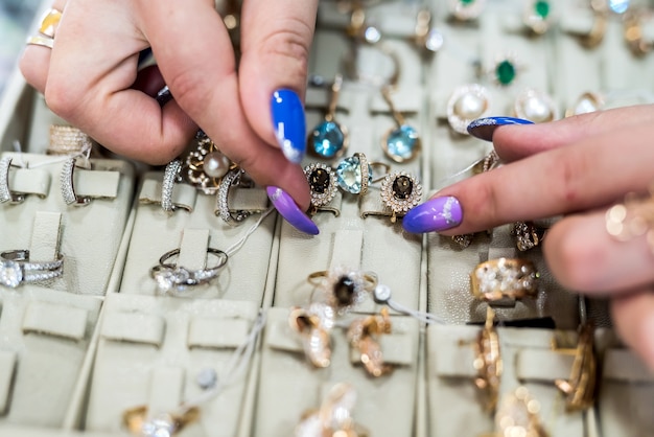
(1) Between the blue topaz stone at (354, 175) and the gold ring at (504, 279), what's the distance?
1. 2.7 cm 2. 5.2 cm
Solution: 2
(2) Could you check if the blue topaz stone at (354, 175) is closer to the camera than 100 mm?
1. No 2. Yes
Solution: 1
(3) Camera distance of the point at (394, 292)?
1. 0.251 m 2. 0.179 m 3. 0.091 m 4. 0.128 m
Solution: 1
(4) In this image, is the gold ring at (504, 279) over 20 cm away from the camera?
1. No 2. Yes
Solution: 2
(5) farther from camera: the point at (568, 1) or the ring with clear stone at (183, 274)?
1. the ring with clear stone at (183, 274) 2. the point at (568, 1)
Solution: 2
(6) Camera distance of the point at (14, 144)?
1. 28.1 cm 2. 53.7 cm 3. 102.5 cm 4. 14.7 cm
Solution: 1
